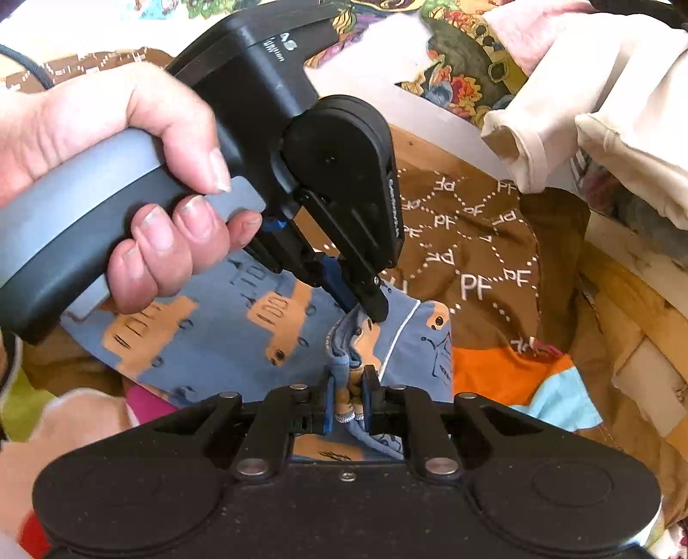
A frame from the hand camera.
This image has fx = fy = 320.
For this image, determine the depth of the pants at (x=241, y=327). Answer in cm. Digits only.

22.0

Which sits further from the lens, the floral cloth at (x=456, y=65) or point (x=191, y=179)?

floral cloth at (x=456, y=65)

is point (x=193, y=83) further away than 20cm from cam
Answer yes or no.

no

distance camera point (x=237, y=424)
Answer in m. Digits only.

0.079

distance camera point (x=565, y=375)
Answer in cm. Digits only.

21.6

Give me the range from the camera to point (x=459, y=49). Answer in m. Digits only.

0.499

